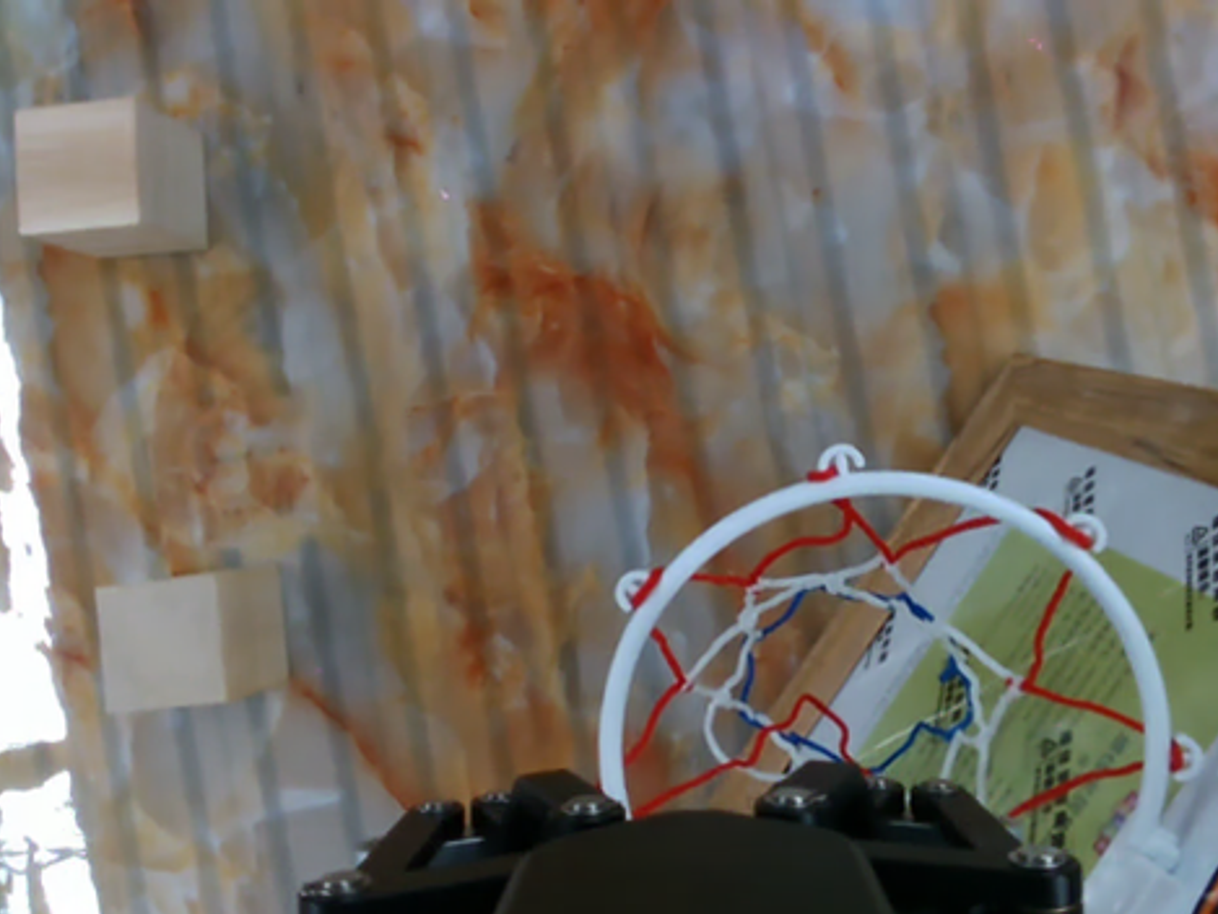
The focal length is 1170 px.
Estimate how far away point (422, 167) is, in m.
0.582
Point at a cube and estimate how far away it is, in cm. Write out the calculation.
Position in the image: (112, 203)
Endpoints: (105, 101), (115, 257)
Span in pixels = √((115 − 105)² + (257 − 101)²) = 156 px
Physical span ≈ 7.2 cm
Depth = focal length × physical span / span in pixels = 1170 × 7.2 / 156 = 54.0 cm
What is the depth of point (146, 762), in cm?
60.2
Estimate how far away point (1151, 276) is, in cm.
54.0
